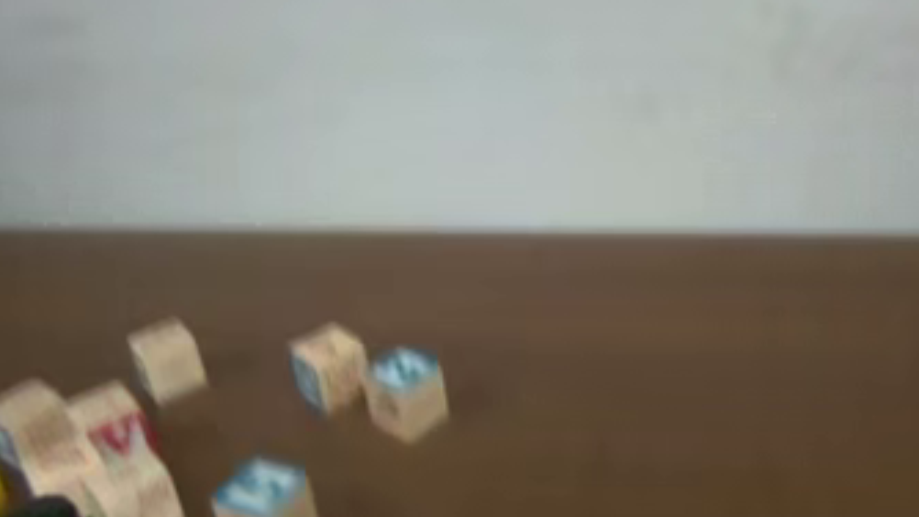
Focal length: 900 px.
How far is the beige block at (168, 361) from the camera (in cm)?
52.3
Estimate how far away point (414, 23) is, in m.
0.63
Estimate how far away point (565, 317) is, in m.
0.55
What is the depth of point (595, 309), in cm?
55.8
